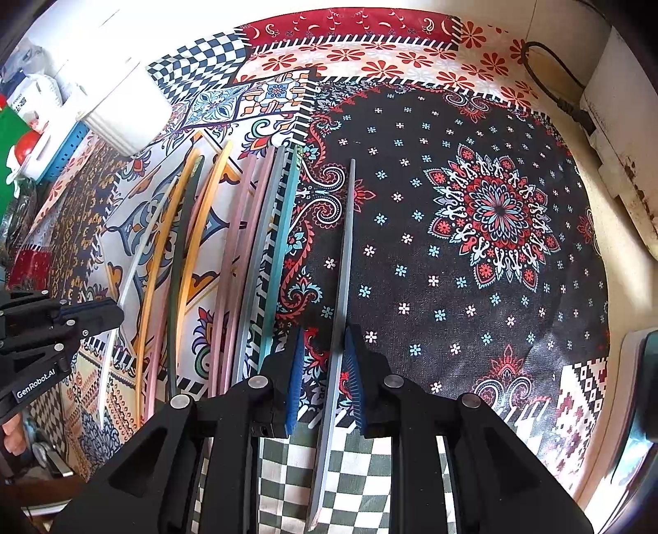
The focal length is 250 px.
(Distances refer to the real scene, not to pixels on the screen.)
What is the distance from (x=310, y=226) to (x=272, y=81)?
16.7cm

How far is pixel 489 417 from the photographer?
5.4cm

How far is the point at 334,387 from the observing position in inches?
4.77

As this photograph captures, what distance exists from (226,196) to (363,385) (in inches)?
5.87

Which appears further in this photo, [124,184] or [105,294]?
[124,184]

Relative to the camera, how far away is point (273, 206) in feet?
0.50

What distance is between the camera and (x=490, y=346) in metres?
0.11

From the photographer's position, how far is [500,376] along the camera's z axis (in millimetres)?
108

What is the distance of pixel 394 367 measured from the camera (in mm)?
121

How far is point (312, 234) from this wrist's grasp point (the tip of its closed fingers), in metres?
0.06

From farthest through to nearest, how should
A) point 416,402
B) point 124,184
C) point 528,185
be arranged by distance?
1. point 124,184
2. point 528,185
3. point 416,402

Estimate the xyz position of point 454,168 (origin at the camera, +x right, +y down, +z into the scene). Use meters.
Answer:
(0.090, -0.070, 0.145)

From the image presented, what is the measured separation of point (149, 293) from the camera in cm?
15.0

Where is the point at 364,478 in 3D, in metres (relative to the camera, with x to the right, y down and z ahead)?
(0.024, 0.115, 0.104)

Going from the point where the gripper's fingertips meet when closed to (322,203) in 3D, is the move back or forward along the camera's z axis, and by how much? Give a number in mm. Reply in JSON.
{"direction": "forward", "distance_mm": 21}

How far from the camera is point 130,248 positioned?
16.9 centimetres

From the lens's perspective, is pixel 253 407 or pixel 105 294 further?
pixel 105 294

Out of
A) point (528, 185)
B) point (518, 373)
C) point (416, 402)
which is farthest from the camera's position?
point (528, 185)

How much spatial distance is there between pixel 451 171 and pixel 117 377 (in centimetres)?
29.4

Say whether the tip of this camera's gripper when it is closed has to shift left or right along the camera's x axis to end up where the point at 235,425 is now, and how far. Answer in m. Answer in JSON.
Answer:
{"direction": "left", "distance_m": 0.025}

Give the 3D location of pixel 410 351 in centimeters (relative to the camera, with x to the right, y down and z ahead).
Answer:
(4.6, 4.2, 12.1)

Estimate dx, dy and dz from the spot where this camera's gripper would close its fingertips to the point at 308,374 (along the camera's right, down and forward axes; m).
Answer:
(-0.008, 0.018, -0.003)

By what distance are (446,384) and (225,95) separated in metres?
0.31

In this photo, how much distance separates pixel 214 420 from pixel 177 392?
0.10 metres

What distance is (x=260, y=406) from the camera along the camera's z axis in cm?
7.1

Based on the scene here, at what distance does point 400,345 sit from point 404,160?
116mm

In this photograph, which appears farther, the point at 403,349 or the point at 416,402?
the point at 403,349
